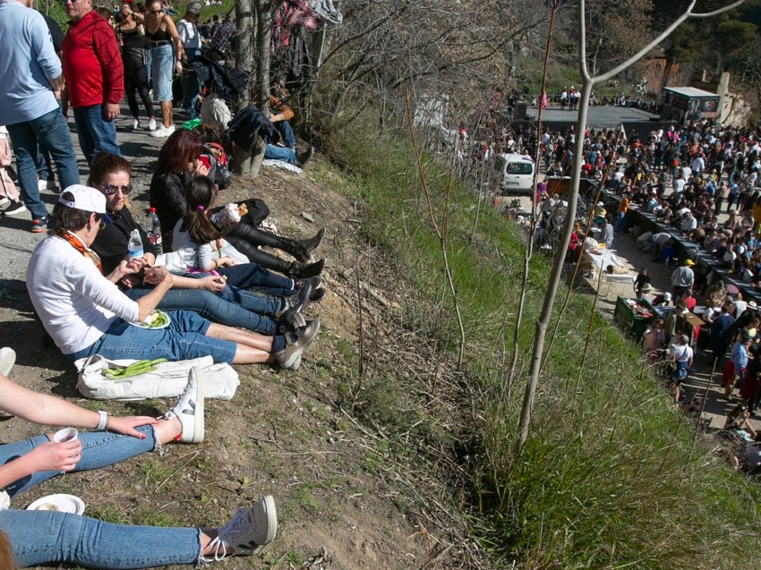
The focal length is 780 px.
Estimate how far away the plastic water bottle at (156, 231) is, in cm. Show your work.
Edge pixels: (151, 206), (157, 255)
Physical size ≈ 36.1 cm
Apparent size = √((157 - 151)² + (255 - 206)²) = 49 px
Distance from the camera = focal length · physical size / apparent size = 780 · 36.1 / 49 = 574.7 cm
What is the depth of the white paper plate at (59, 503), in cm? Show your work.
Edge pixels: (28, 504), (85, 510)
Physical size ≈ 22.9 cm
Apparent size = √((85 - 28)² + (510 - 504)²) = 57 px
Distance from the camera = focal length · physical size / apparent size = 780 · 22.9 / 57 = 313.4 cm
